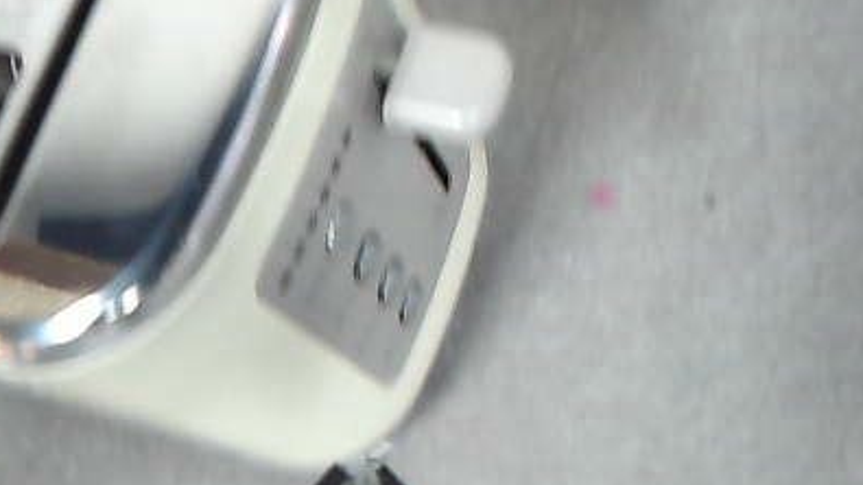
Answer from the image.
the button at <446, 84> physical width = 1.1 inches.
